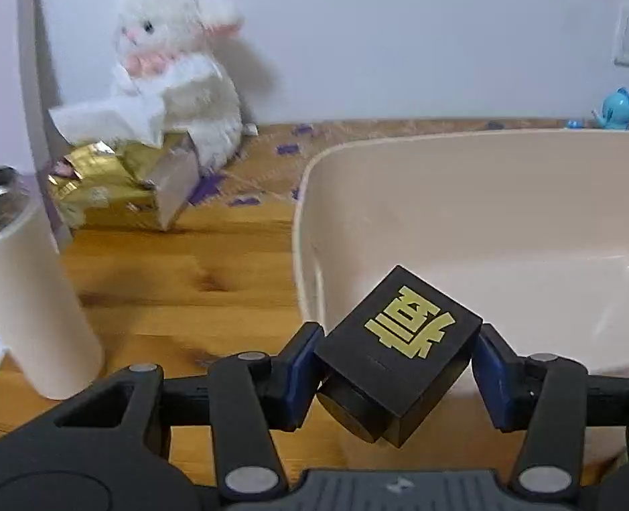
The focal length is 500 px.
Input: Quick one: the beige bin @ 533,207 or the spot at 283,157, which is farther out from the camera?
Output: the spot at 283,157
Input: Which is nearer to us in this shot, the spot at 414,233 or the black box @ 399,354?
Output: the black box @ 399,354
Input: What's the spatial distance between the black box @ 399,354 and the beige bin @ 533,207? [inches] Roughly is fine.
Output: 11 inches
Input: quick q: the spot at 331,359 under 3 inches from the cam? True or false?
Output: false
